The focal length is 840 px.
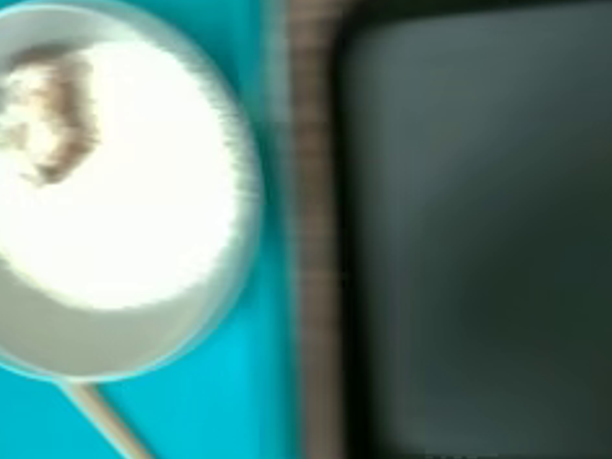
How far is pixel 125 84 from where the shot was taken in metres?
0.279

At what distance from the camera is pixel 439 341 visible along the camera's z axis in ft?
0.939

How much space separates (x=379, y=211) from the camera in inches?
11.21

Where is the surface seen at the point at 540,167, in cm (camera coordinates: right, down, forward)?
(7.3, -1.9, 27.1)

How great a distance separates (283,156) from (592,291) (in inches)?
4.28

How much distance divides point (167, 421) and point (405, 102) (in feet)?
0.482

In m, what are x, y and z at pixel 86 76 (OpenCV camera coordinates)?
(-0.074, -0.051, 0.279)

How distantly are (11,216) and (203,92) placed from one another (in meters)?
0.085

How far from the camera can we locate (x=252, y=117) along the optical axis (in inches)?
11.16

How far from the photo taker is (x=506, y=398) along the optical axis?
0.931 feet

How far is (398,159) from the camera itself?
0.281 meters

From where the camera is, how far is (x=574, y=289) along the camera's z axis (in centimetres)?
27.3

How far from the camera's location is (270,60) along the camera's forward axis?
0.930ft

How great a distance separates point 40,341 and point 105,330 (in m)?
0.023

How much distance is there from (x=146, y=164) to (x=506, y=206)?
4.73 inches

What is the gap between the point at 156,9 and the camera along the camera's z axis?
29.3 cm

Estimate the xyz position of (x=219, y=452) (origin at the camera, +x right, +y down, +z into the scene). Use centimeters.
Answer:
(-3.3, 8.4, 31.2)

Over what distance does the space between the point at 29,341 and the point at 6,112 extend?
7.9cm
